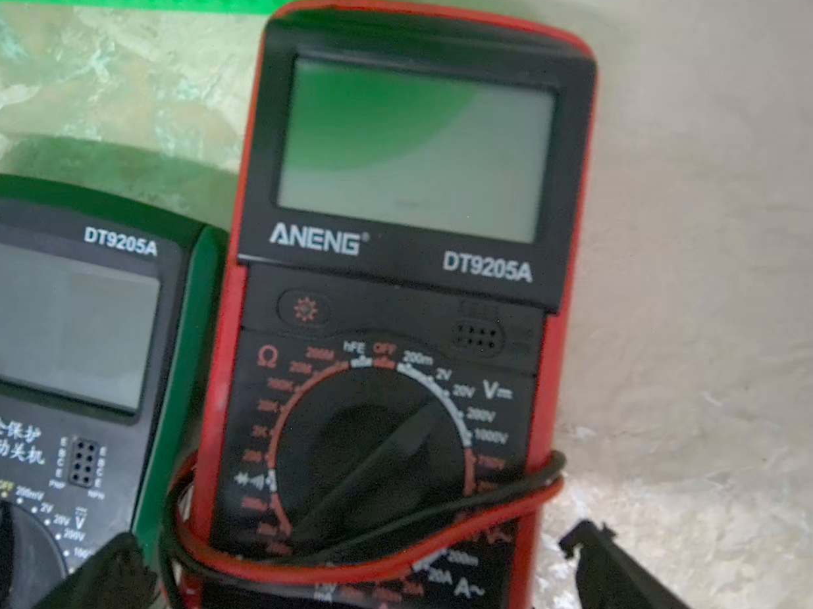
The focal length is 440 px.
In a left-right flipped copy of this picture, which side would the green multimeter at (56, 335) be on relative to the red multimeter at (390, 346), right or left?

right

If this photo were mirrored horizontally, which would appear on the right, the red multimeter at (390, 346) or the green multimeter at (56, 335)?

the green multimeter

